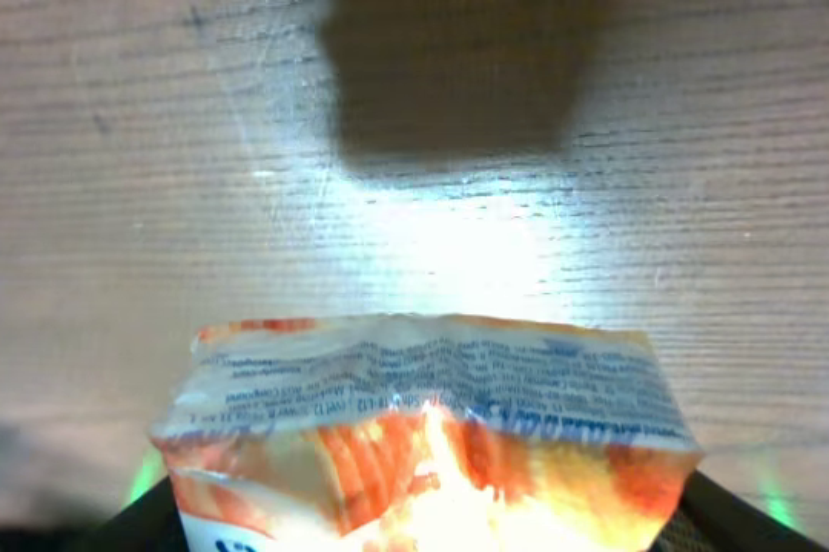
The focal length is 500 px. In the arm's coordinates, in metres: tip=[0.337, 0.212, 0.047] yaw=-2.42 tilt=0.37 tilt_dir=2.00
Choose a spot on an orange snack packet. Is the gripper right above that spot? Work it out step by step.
Orange snack packet: at (370, 434)
Where the gripper would land: (432, 256)
Gap right in the picture ≈ -0.002 m
Gap up in the picture ≈ 0.039 m, after correcting for the viewing angle (in raw pixels, the point is below the landing spot)
Picture right, in the arm's axes = (cos(yaw), sin(yaw)) = (cos(-2.42), sin(-2.42)) = (-0.751, -0.661)
Picture up, in the arm's axes = (-sin(yaw), cos(yaw)) = (0.661, -0.751)
Move = gap right × picture right + gap up × picture up = -0.002 × (-0.751, -0.661) + 0.039 × (0.661, -0.751) = (0.027, -0.028) m
Target = tip + move = (0.337, 0.212) + (0.027, -0.028) = (0.364, 0.184) m
Distance to move = √(0.027² + (-0.028)²) = 0.039 m
Lined up (within 0.02 m)? 0.039 ≥ 0.02, so no
